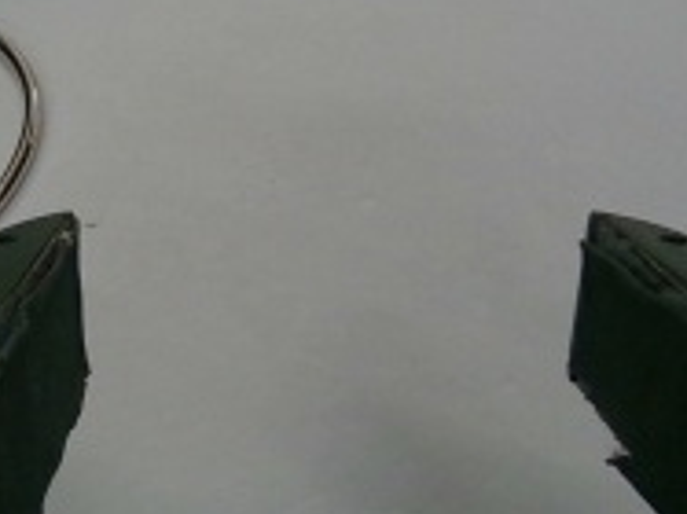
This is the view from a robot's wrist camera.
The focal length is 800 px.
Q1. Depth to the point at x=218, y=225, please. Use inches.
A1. 6.2 in.

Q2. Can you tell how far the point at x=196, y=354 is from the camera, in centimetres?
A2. 14.4 cm.

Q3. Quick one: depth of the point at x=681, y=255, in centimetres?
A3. 8.7 cm.

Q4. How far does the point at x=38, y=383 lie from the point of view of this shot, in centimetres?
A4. 7.5 cm.

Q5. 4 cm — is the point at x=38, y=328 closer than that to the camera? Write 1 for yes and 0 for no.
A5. 0

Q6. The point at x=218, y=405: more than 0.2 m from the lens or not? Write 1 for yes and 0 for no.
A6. 0

